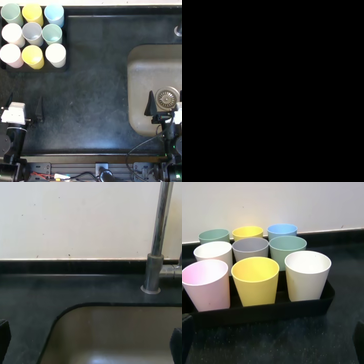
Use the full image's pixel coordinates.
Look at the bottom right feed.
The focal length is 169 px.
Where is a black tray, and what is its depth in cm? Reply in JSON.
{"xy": [257, 313], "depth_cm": 26.9}
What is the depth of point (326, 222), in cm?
48.9
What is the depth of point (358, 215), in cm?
49.4
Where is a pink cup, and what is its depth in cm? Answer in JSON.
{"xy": [206, 285], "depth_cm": 23.6}
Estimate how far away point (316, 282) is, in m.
0.255
